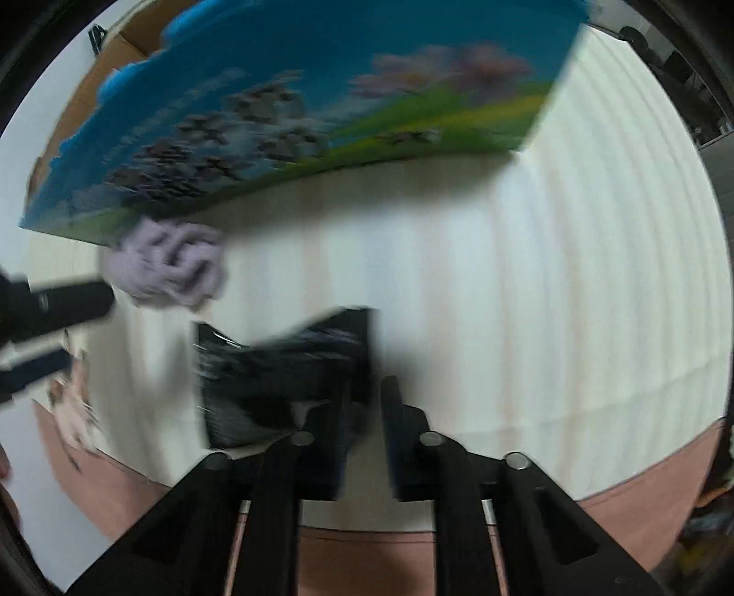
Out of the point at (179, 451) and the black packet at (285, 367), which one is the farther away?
The point at (179, 451) sits farther back.
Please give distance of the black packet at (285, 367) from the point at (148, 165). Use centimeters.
My estimate is 12 cm.
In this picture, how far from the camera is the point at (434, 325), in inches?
I'd say 5 in.
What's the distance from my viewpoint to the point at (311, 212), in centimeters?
About 14 cm from the camera.
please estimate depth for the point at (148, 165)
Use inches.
The camera is 4 in from the point at (148, 165).
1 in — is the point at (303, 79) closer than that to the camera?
nope
